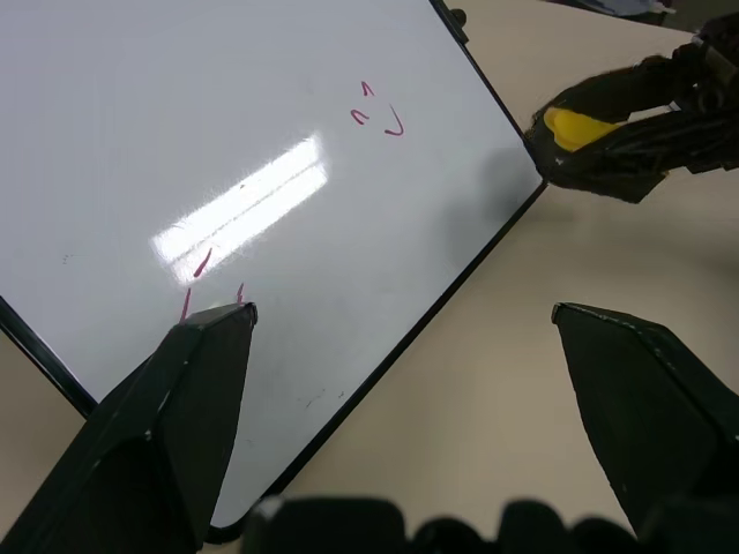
[request] Quick one: the spot at pixel x=425, y=36 or the spot at pixel x=209, y=368, which is farther out from the camera?
[reply] The spot at pixel x=425, y=36
[request] Ranking the spot at pixel x=490, y=232 and the spot at pixel x=582, y=414 by distance from the camera, which comes out farther?
[reply] The spot at pixel x=490, y=232
[request] The spot at pixel x=382, y=418 is less than 30 centimetres from camera, true?
[reply] Yes
[request] How much further away from here is the spot at pixel x=524, y=171 than the spot at pixel x=225, y=43? Roughly is fine. Write numbers in words.
[reply] Nine centimetres
[request] What distance is there between the spot at pixel x=225, y=43 and the spot at pixel x=209, y=368? Roughly is fine. Write numbers in words.
[reply] Sixteen centimetres
[request] need distance the spot at pixel x=382, y=418 to the spot at pixel x=582, y=414
Roughly is fine. Write numbers in words.
[reply] Eleven centimetres
